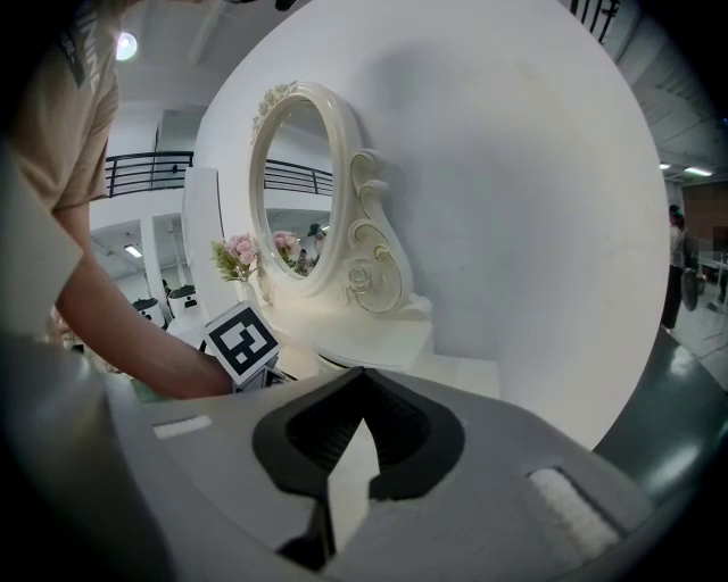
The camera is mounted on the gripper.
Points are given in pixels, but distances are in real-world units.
what is distance between point (x=411, y=238) and point (x=375, y=276)
Answer in a sentence.
Point (x=411, y=238) and point (x=375, y=276) are 103 millimeters apart.

Report the point-to-point distance between point (x=305, y=364) and point (x=373, y=252). Answer in a sentence.
In the real scene, point (x=305, y=364) and point (x=373, y=252) are separated by 307 millimeters, point to point.

how far away is point (x=371, y=138) from the camera in this shot
Answer in a sentence.
Point (x=371, y=138) is at a depth of 300 millimeters.

Give the 3D distance separating point (x=371, y=138) and point (x=439, y=184). Answer in a sentence.
distance from point (x=371, y=138) to point (x=439, y=184) is roughly 183 millimeters

Along the viewing direction, how far away is point (x=305, y=364)? Answer in a sentence.
Judging by eye, point (x=305, y=364) is 387 millimeters from the camera.

How far away does point (x=458, y=283) sit from the point where this was shot? Answer in a sentence.
The camera sees point (x=458, y=283) at a depth of 291 millimeters.

